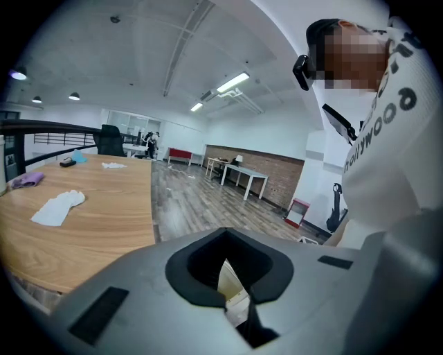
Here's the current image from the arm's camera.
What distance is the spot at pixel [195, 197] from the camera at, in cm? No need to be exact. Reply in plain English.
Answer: The estimated depth of the spot at pixel [195, 197] from the camera is 219 centimeters.
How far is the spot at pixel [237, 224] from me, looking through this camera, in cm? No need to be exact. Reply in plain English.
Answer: The distance between the lens and the spot at pixel [237, 224] is 160 centimeters.
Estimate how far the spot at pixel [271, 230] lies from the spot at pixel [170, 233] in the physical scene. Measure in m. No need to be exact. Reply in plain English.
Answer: The actual distance between the spot at pixel [170, 233] and the spot at pixel [271, 230] is close to 1.57 meters.
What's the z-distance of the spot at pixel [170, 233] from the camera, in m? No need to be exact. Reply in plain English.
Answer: Measured from the camera, the spot at pixel [170, 233] is 1.06 meters away.
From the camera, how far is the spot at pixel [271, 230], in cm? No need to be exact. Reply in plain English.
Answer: Looking through the camera, the spot at pixel [271, 230] is about 163 centimeters away.
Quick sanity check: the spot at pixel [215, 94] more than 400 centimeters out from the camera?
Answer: no
